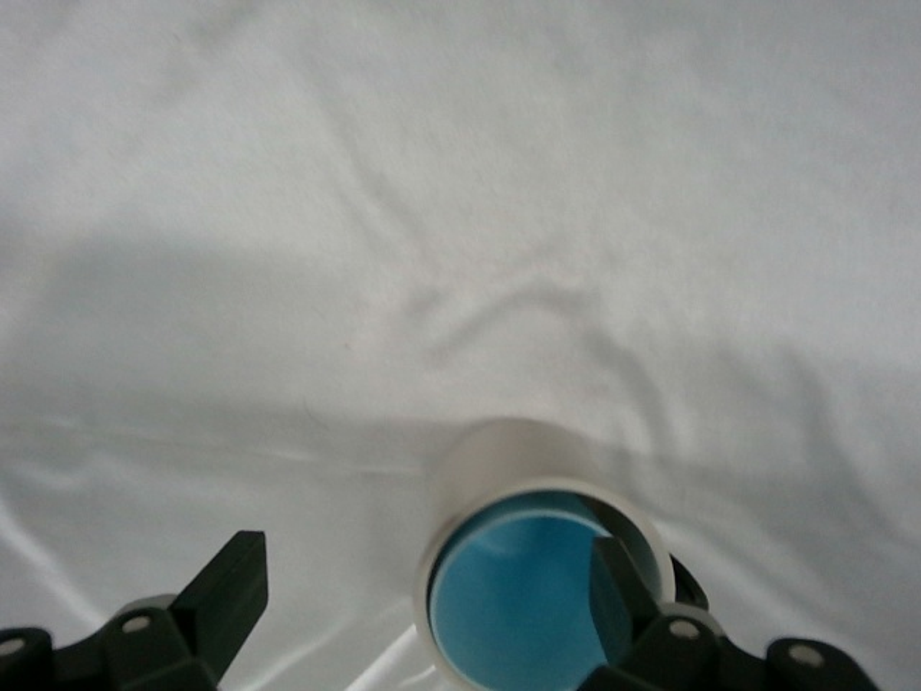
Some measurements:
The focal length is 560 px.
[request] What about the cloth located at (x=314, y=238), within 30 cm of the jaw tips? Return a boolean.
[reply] True
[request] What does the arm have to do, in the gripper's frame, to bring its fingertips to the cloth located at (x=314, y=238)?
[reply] Left: 6.0 cm / up: 10.6 cm / forward: 10.3 cm
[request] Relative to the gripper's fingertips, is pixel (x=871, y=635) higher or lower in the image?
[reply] Lower
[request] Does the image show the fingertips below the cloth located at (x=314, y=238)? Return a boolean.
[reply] True
